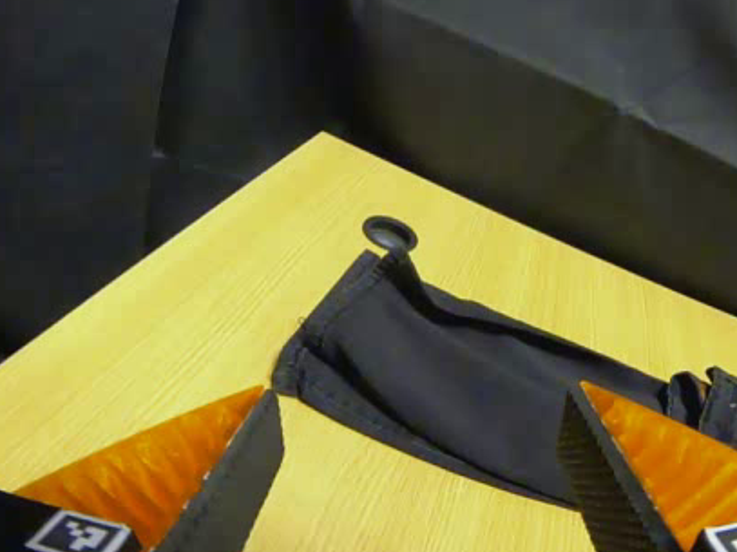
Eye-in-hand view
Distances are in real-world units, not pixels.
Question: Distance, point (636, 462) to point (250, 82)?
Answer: 69.1 cm.

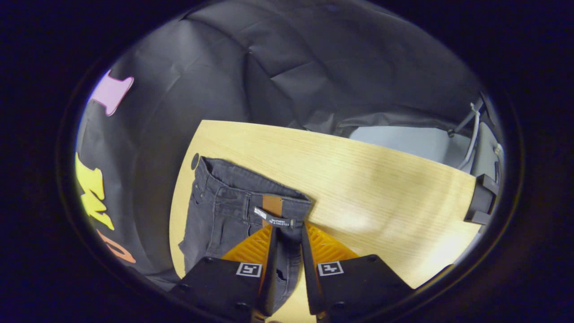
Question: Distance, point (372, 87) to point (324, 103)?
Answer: 30.9 cm.

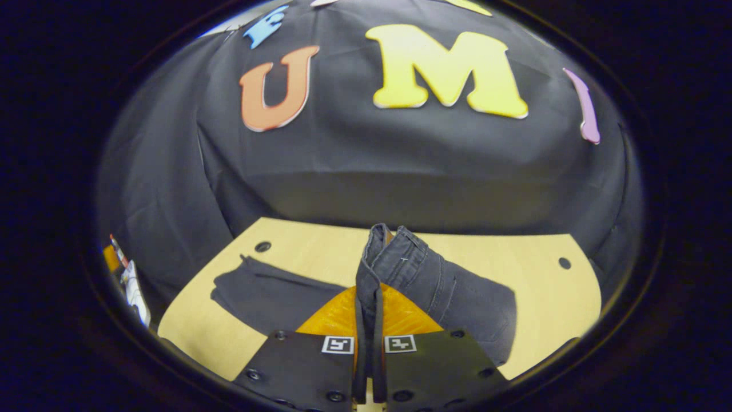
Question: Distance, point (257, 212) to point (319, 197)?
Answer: 26.1 cm.

